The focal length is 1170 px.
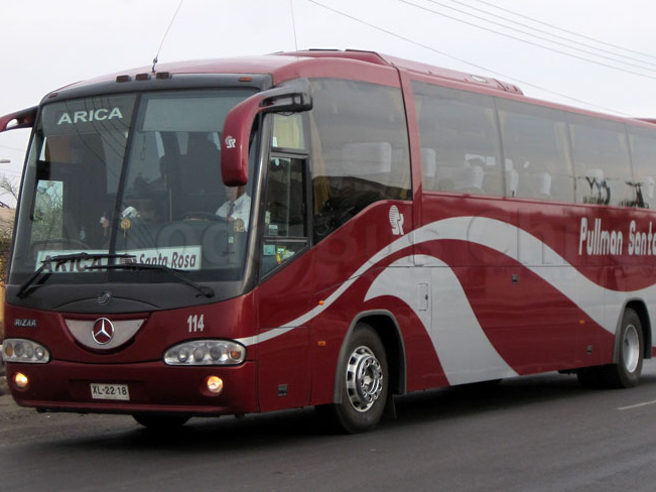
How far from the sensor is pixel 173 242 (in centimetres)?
973

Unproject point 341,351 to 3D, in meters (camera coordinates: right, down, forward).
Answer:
(0.12, 0.97, 10.75)

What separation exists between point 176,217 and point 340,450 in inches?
96.3

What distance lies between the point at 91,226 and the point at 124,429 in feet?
9.27

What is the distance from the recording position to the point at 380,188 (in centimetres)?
1143

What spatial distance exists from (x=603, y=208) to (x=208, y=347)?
794 centimetres

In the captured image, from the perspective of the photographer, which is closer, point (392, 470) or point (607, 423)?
point (392, 470)

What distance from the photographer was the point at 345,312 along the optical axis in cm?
1084

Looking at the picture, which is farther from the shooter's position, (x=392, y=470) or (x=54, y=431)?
(x=54, y=431)

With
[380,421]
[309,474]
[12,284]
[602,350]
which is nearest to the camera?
[309,474]

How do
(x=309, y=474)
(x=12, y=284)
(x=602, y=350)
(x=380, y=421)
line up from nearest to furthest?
(x=309, y=474) → (x=12, y=284) → (x=380, y=421) → (x=602, y=350)

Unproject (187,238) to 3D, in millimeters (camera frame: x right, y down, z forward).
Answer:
(-1163, -63, 9701)

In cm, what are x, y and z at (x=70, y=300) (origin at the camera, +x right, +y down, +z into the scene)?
(-220, 47, 999)

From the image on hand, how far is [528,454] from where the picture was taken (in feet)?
32.1

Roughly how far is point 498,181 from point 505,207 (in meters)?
0.33

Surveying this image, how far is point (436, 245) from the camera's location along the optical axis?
1235 cm

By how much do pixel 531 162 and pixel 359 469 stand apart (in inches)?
247

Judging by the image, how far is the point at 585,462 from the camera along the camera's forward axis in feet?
30.6

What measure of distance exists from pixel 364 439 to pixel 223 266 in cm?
236

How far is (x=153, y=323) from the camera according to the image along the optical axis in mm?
9632

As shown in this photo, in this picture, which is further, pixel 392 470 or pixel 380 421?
pixel 380 421

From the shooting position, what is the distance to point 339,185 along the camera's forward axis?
10830mm

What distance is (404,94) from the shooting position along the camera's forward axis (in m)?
12.1
